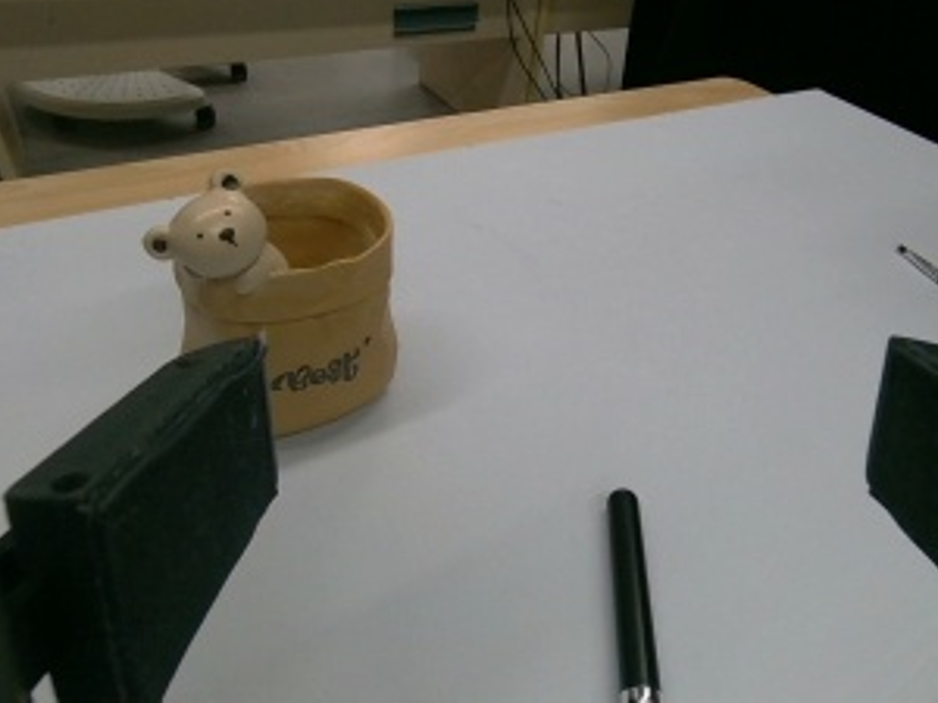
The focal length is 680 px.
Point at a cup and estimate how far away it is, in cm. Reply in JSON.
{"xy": [301, 295], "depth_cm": 22.9}
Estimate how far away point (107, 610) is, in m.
0.061
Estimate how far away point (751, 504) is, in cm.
26.4
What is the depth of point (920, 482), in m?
0.082
